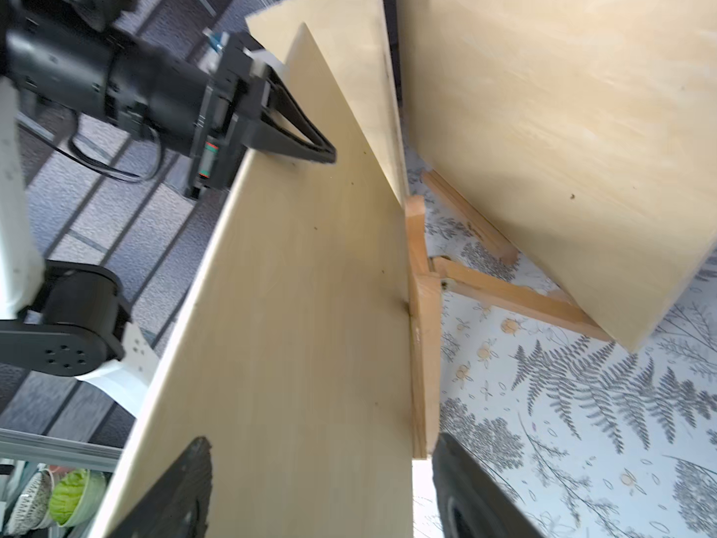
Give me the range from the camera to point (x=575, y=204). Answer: 12.5 inches.
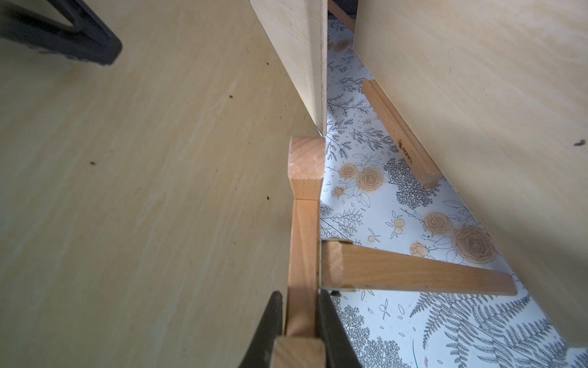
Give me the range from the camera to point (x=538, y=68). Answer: 5.4 inches.
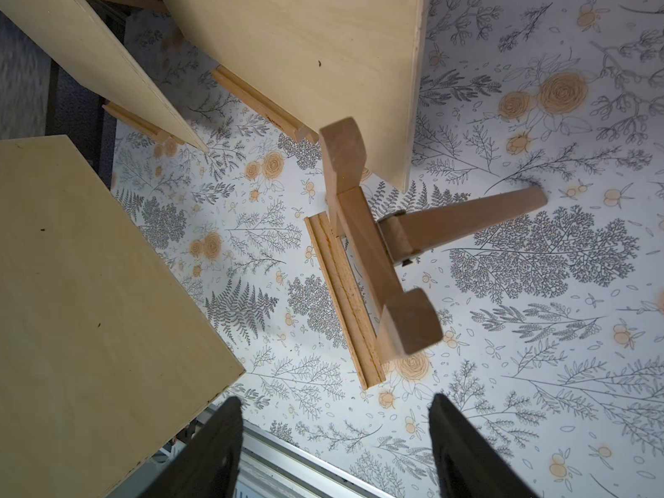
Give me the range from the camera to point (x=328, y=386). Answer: 14.7 inches.
